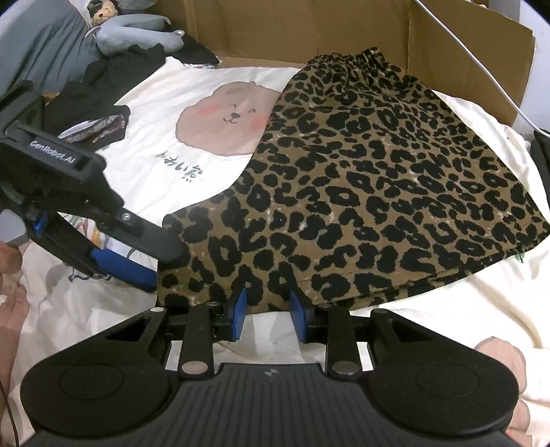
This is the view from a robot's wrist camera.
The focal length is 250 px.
How far away from the viewer does the spot at pixel <67, 340> sit?

6.6 in

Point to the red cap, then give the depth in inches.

No red cap in this image

Please report the distance between the lens and the spot at pixel <169, 287>.

7.3 in

Measure how far the cream bedsheet at <154, 161> and the spot at pixel <373, 76> are from each other.

14.9 in

distance camera the leopard-print skirt at <378, 185>

9.1 in

